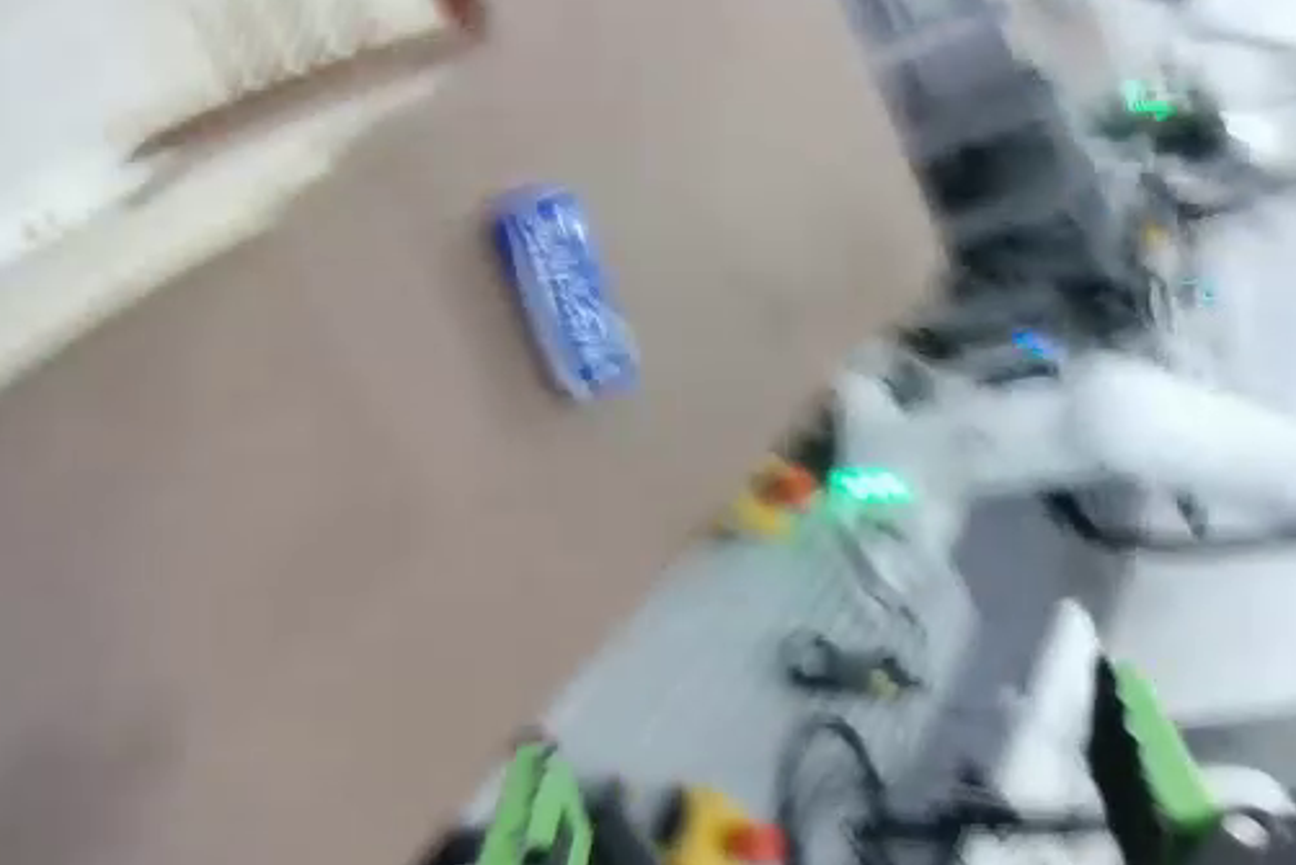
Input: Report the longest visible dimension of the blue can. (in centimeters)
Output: Estimated 14.1 cm.
